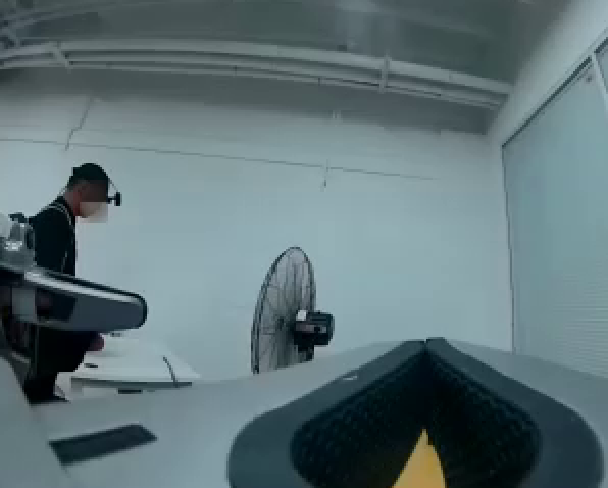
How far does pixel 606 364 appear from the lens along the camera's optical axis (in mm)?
884

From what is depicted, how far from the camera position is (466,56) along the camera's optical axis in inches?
94.21

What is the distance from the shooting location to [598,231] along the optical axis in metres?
0.965

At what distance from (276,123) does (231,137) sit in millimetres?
399

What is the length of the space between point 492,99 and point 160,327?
3144 millimetres

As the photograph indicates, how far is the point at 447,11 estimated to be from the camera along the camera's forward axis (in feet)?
7.022

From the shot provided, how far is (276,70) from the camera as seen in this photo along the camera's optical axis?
2266 millimetres

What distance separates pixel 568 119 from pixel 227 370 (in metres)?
2.753

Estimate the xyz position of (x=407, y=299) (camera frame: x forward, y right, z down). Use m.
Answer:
(2.156, 0.710, 0.414)

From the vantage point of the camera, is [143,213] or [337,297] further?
[143,213]

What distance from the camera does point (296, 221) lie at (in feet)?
8.002

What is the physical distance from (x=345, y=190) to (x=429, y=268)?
0.892m

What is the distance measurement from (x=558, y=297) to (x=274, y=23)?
3.305 m

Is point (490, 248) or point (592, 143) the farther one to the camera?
point (490, 248)

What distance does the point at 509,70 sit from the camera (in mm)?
1828

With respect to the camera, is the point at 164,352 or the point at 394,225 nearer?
the point at 164,352

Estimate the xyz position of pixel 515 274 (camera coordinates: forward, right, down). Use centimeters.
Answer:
(176.4, 138.1, 26.2)

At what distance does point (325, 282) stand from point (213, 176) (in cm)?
124.8

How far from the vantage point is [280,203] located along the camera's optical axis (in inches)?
98.15

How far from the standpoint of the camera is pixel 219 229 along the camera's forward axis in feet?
8.262

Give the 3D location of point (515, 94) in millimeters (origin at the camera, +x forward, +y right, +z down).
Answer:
(1748, 1515, -1114)
